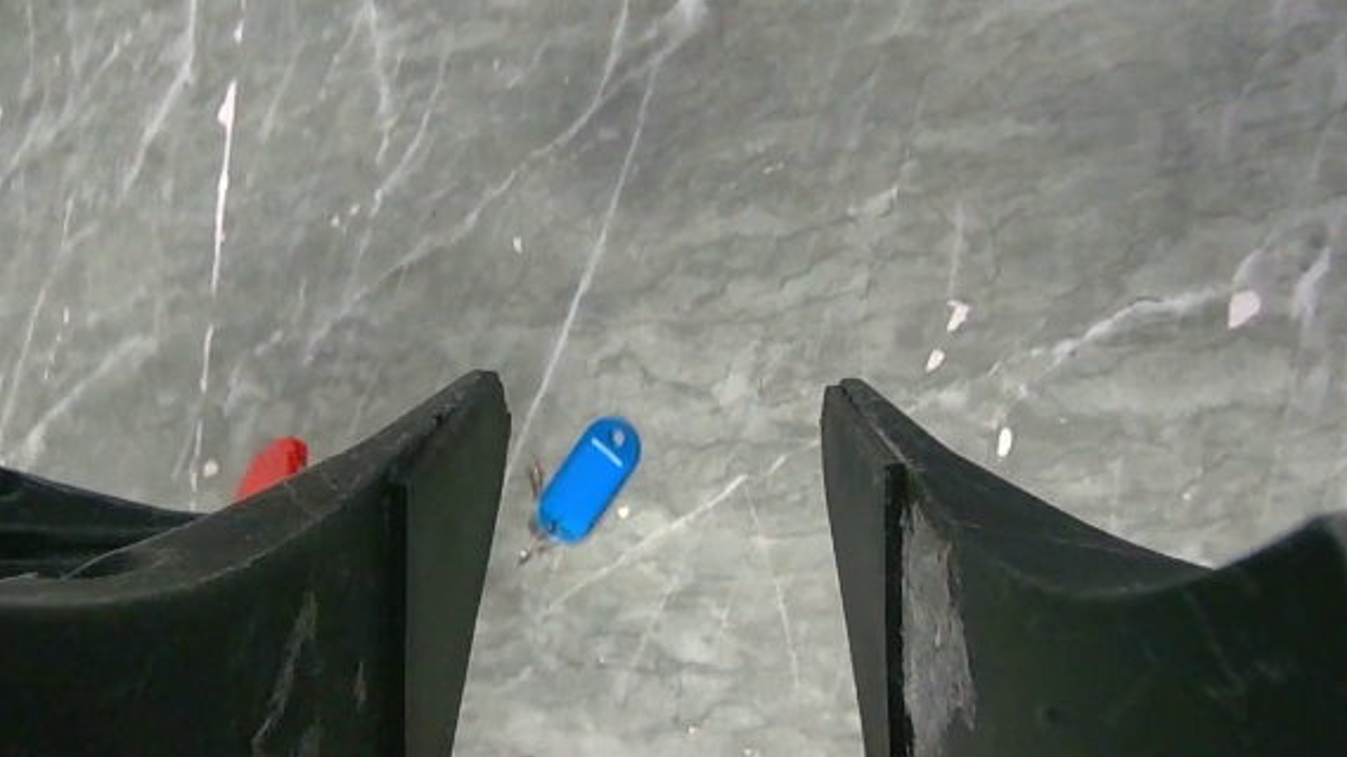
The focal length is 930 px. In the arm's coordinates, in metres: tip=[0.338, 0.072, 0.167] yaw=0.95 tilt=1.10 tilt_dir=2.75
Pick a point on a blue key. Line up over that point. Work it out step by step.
Blue key: pixel (600, 462)
Spot straight below the gripper: (893, 409)
Offset right in the image: about -0.101 m
Offset up in the image: about -0.017 m
Image right, in the arm's axes = (cos(yaw), sin(yaw)) = (cos(0.95), sin(0.95)) = (0.582, 0.813)
Image up, in the arm's axes = (-sin(yaw), cos(yaw)) = (-0.813, 0.582)
Move = offset right * image right + offset up * image up = -0.101 * (0.582, 0.813) + (-0.017) * (-0.813, 0.582) = (-0.045, -0.092) m
Goal = tip + move = (0.338, 0.072) + (-0.045, -0.092) = (0.293, -0.020) m
Distance to move = sqrt((-0.045)^2 + (-0.092)^2) = 0.102 m
Lined up before moving (within 0.02 m)? 0.102 >= 0.02, so no
